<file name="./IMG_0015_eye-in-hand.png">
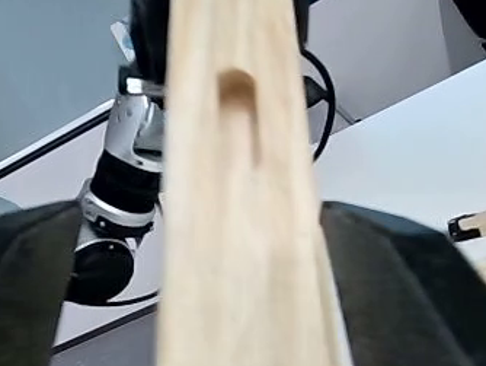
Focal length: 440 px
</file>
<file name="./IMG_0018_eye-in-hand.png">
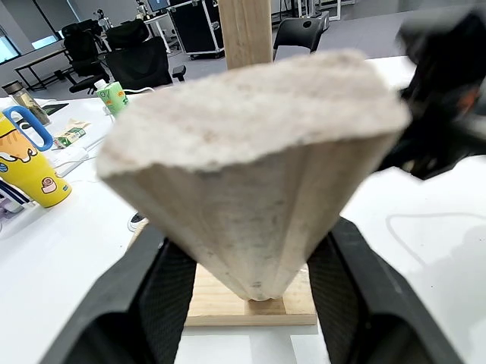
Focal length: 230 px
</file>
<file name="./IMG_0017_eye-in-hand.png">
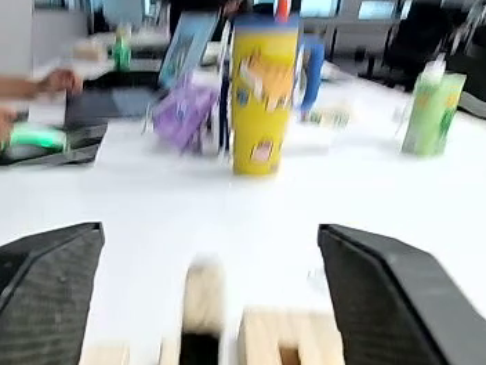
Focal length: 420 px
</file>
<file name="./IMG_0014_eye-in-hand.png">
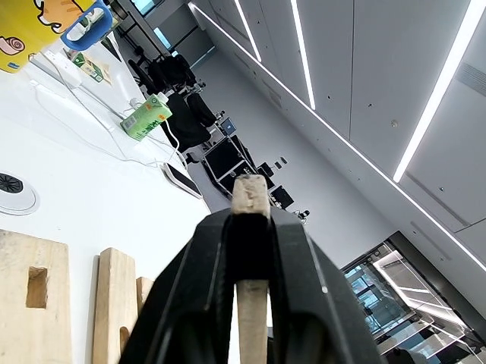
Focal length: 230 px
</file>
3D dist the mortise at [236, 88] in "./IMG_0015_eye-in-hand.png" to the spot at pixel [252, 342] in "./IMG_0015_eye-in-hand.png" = 0.062 metres
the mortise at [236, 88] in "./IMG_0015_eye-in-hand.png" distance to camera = 0.113 metres
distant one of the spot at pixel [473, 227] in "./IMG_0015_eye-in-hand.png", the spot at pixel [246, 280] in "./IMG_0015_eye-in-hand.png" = The spot at pixel [473, 227] in "./IMG_0015_eye-in-hand.png"
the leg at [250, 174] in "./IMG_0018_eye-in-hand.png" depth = 0.040 metres
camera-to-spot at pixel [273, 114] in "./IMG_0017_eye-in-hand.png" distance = 0.564 metres
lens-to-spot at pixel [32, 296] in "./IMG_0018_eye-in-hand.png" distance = 0.273 metres
